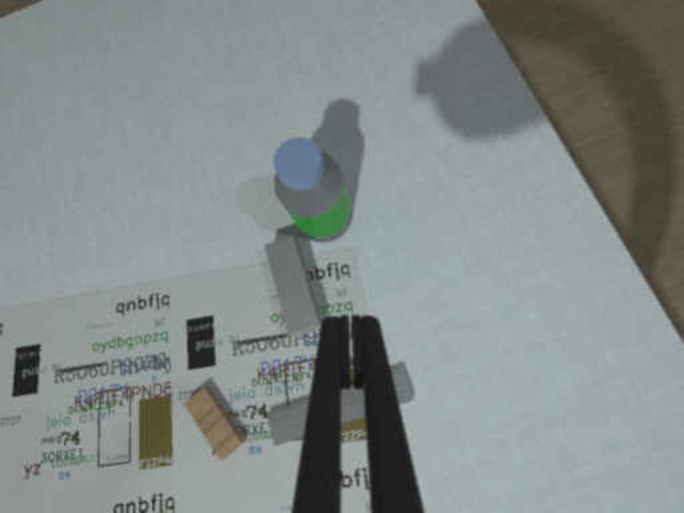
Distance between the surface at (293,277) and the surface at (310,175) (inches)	3.6 inches
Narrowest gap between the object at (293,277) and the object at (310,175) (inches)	0.3 inches
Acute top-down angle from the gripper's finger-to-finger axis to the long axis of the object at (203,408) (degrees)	51°
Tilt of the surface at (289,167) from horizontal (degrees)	0°
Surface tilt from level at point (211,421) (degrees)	0°
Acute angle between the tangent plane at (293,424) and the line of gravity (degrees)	90°
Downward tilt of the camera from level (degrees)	72°
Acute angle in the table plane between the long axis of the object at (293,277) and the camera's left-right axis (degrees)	73°
